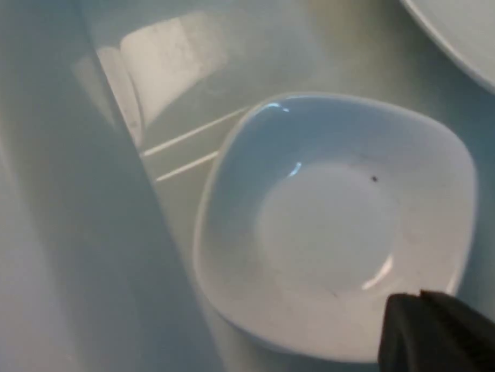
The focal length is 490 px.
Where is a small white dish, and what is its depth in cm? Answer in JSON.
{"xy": [336, 214], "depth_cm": 26.5}
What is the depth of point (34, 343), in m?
0.15
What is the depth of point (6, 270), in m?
0.15
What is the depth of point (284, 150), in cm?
26.4
